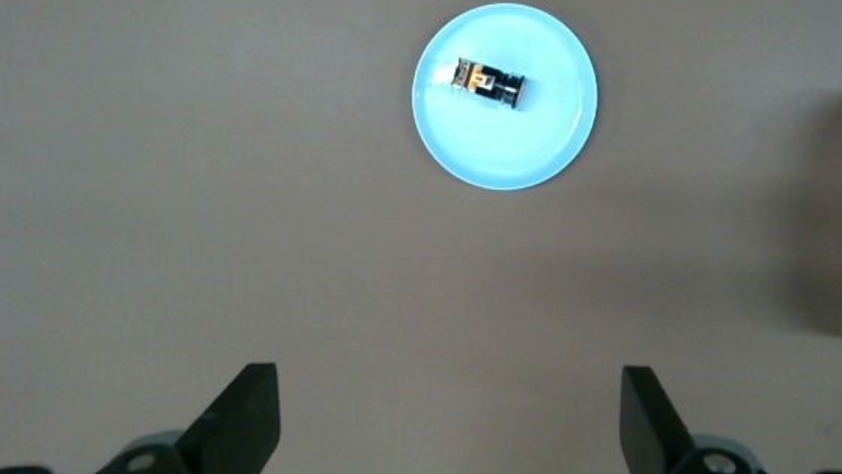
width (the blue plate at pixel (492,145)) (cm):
18.5
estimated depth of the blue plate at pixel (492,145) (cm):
60.4
